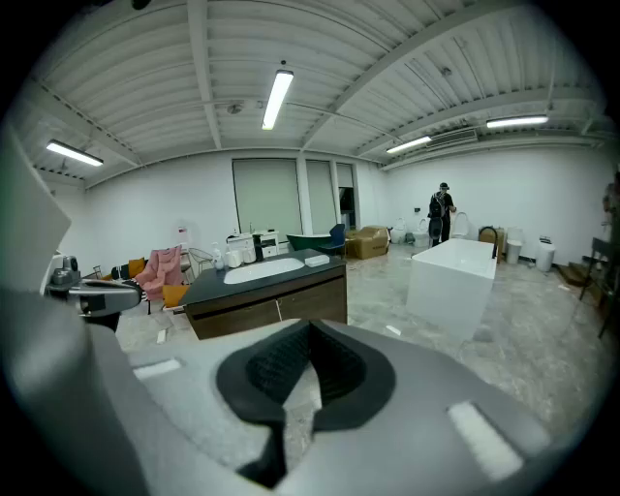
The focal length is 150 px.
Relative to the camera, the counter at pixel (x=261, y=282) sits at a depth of 0.61 meters.
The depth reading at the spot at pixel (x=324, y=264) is 0.76 meters.
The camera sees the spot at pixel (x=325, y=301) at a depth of 0.73 meters.
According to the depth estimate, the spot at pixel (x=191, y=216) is 2.47 meters from the camera.
